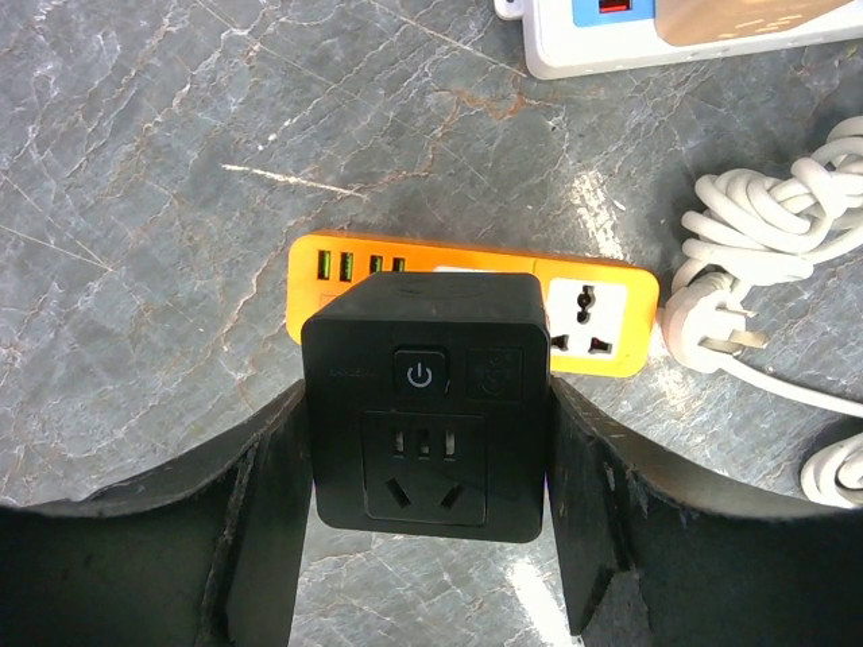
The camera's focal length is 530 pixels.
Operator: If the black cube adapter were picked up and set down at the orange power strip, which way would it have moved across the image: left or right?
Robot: Right.
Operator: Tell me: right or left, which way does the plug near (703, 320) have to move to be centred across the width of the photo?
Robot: Left.
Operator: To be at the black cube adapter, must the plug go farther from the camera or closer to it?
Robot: Closer.
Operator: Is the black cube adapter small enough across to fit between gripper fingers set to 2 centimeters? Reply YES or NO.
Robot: NO.
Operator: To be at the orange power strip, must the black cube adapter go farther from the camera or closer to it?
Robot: Farther.
